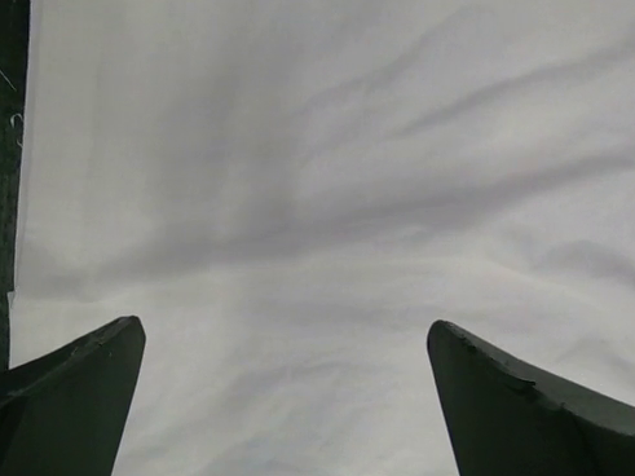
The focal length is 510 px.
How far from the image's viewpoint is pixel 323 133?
25.1 centimetres

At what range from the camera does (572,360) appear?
325 mm

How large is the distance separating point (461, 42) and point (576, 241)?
0.135 meters

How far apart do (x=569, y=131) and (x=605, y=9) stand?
6.1cm

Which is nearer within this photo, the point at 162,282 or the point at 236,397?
the point at 162,282

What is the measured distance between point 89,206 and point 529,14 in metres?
0.234

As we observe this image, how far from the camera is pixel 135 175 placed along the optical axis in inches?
9.23

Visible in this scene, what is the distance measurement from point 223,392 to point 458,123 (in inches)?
7.51

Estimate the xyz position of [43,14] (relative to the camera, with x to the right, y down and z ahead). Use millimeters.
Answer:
(-115, -94, 210)

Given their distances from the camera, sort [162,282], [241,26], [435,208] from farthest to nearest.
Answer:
1. [435,208]
2. [162,282]
3. [241,26]

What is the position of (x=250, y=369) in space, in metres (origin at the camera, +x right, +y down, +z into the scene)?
(-0.037, 0.073, 0.274)

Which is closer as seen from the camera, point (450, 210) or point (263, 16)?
point (263, 16)

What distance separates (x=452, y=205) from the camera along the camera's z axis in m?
0.277

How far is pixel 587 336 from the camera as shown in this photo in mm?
323

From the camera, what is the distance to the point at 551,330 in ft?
1.033

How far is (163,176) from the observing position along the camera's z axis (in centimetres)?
23.8

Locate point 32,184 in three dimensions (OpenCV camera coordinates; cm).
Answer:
(-13.0, -2.5, 22.4)

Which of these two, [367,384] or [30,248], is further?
[367,384]

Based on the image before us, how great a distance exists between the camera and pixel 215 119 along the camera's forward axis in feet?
0.778

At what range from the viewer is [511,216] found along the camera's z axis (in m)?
0.287

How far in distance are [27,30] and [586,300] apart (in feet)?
1.087

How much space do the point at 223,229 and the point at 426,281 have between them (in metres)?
0.117

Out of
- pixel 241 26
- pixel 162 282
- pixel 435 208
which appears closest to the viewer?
pixel 241 26
